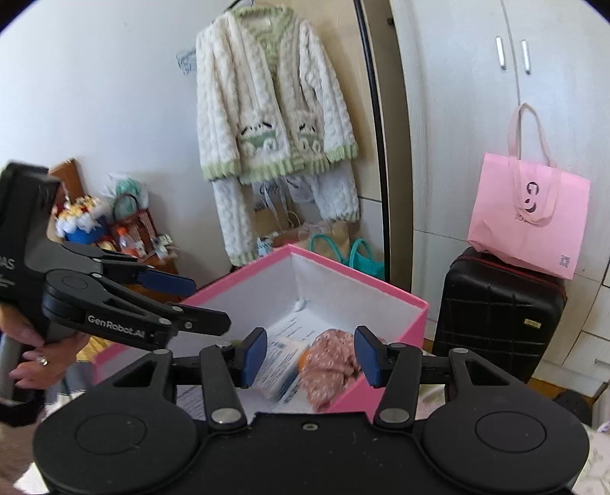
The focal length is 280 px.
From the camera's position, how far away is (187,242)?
56.35 inches

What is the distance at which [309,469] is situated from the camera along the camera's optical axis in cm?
4.2

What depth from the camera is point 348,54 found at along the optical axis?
2.742 feet

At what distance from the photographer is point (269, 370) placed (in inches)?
11.98

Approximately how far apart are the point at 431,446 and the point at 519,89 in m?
0.837

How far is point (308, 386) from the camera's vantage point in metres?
0.244

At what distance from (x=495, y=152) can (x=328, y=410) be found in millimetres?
790

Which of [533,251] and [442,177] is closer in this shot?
[533,251]

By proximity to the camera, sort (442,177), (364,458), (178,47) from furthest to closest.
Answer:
(178,47) → (442,177) → (364,458)

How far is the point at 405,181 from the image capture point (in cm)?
110.6

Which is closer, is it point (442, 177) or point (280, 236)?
point (442, 177)

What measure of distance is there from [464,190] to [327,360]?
29.16 inches

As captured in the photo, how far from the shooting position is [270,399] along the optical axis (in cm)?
28.6

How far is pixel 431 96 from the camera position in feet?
2.160

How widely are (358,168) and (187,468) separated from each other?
1.176m

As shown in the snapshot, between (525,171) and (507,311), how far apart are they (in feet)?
1.170

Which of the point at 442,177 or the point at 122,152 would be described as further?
the point at 122,152

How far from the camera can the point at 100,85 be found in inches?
32.53

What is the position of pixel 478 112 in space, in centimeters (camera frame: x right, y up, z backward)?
(46.6, 43.3, -58.8)

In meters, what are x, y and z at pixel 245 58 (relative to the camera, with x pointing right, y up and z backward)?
(-0.199, 0.663, -0.694)

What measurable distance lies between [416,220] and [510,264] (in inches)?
14.73

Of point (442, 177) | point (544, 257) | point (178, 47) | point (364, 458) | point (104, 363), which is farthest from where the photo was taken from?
point (178, 47)

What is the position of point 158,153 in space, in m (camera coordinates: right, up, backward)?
(-0.740, 0.571, -1.169)
